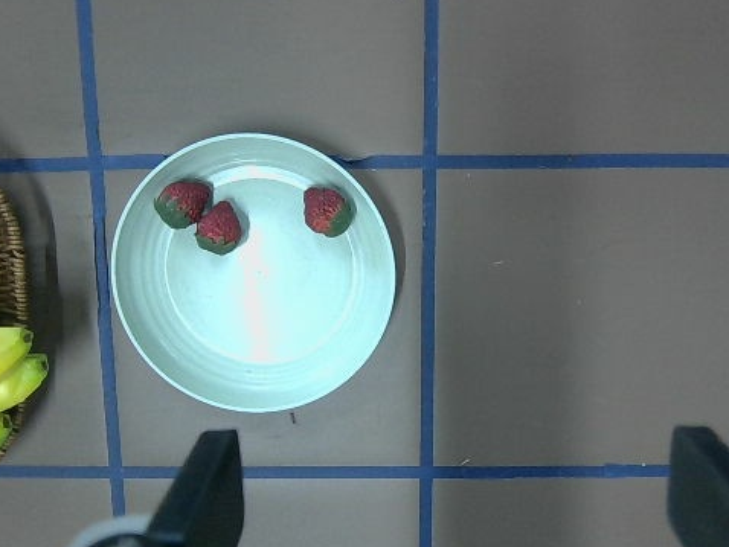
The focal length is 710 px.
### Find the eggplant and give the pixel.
There isn't an eggplant in this view.

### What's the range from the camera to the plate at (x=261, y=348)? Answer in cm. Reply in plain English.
The camera depth at the plate at (x=261, y=348) is 53.3 cm.

